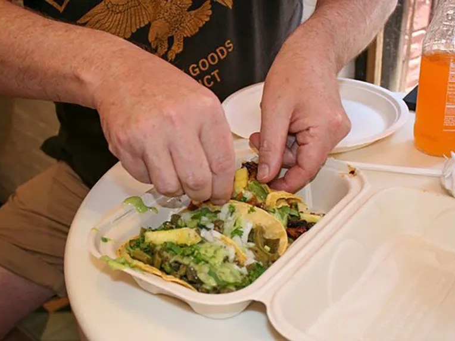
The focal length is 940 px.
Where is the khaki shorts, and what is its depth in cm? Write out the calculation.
Pixel: (33, 227)
Edges: (7, 269), (70, 169)
Span in pixels = √((70 − 7)² + (269 − 169)²) = 118 px
Actual span ≈ 16.3 cm
Depth = focal length × actual span ÷ span in pixels = 940 × 16.3 ÷ 118 = 129.8 cm
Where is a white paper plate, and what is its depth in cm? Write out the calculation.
Pixel: (355, 100)
Edges: (224, 109), (407, 114)
Span in pixels = √((407 − 224)² + (114 − 109)²) = 183 px
Actual span ≈ 22.3 cm
Depth = focal length × actual span ÷ span in pixels = 940 × 22.3 ÷ 183 = 114.5 cm
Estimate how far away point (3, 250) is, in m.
1.264
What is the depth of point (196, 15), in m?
1.225
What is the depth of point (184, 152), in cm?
85.5
